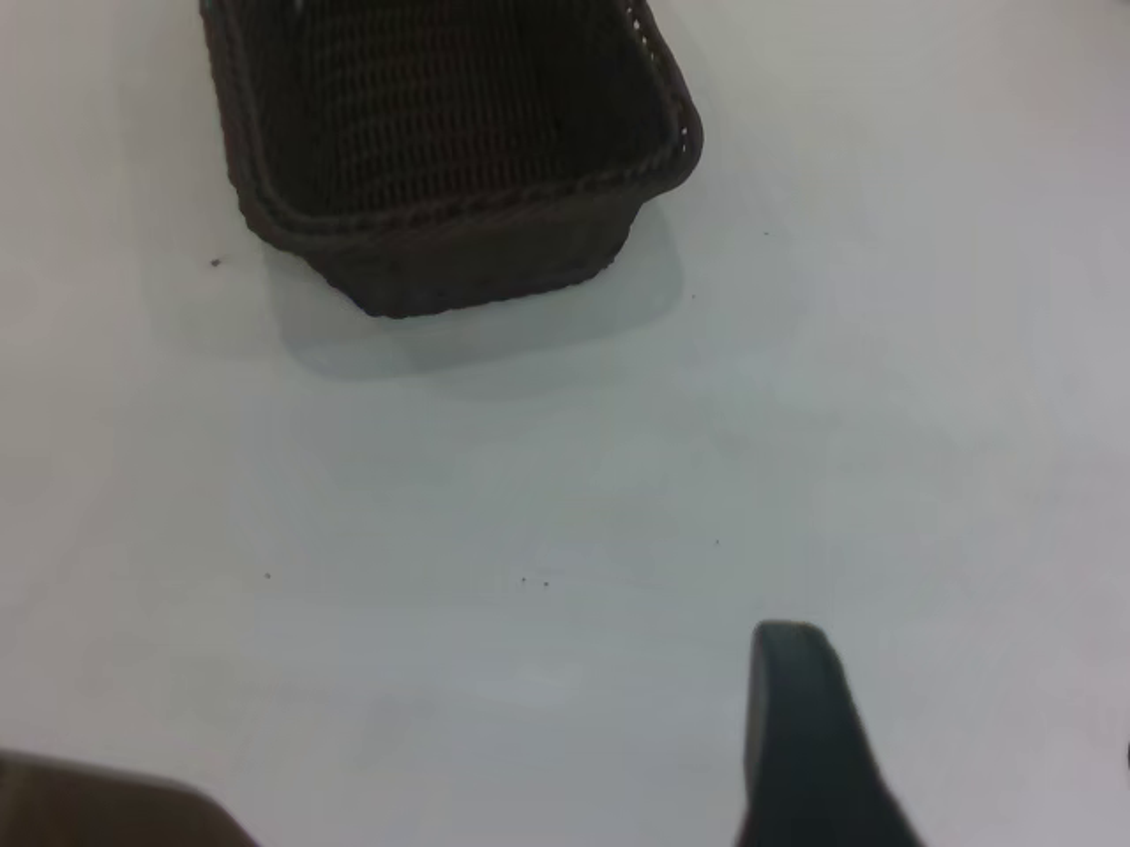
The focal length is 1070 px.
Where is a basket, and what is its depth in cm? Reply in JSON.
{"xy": [452, 154], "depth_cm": 57.5}
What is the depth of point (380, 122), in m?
0.583
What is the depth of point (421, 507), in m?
0.474
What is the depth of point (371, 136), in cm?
57.7
